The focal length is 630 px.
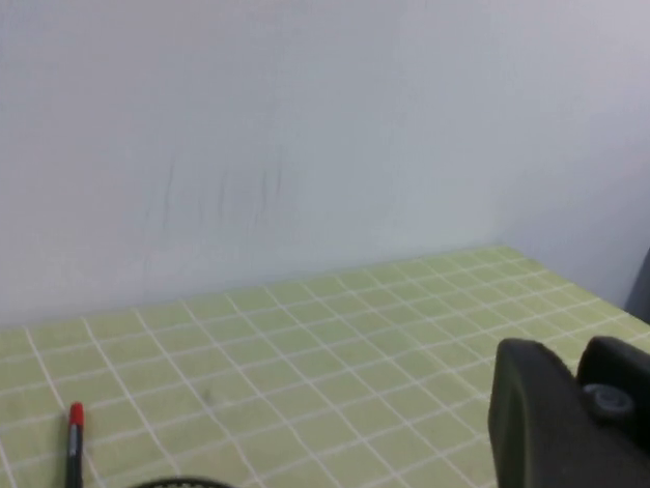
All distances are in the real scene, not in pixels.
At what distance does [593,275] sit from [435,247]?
0.44 m

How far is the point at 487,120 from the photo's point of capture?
78.1cm

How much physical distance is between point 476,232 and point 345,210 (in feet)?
0.81

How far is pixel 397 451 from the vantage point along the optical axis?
1.589 ft

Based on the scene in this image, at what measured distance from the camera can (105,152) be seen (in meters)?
0.53

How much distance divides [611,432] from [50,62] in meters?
0.49

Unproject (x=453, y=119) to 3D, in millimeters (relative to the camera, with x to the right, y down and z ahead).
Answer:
(151, -147, 746)

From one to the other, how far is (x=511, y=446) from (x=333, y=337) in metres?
0.52

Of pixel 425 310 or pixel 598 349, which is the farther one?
pixel 425 310

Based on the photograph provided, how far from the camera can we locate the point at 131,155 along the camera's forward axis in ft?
1.78

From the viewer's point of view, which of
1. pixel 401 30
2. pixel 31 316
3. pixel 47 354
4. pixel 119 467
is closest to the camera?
pixel 119 467

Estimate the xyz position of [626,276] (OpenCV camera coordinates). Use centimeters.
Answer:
(57.0, 6.1, 120.3)

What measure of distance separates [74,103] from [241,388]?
0.27m

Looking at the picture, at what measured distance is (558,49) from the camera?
0.79 metres

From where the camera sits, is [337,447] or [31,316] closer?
[337,447]

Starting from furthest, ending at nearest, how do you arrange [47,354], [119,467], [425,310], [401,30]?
[425,310] → [401,30] → [47,354] → [119,467]

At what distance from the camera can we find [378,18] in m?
0.62

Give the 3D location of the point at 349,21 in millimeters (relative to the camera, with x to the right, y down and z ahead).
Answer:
(24, -212, 605)

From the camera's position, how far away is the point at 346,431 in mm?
494

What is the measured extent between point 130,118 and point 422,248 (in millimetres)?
431

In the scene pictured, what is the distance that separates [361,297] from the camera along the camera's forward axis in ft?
2.30

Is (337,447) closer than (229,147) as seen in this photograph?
Yes

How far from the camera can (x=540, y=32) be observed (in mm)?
761
